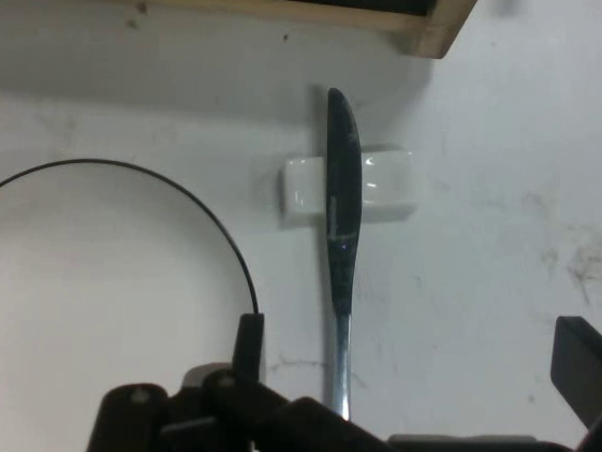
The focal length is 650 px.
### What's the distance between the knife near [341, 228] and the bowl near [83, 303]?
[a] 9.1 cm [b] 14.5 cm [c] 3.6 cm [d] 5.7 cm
b

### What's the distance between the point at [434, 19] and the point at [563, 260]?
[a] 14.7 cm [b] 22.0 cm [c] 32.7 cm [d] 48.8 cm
a

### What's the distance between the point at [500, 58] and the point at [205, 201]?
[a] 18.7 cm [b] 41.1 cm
a

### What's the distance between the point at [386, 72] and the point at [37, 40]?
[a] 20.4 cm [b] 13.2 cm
a

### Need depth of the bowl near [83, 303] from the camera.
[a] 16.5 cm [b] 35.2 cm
b

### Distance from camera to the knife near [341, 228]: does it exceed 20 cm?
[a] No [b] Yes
b

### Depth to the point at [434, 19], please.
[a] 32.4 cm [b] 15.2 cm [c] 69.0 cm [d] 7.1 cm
a

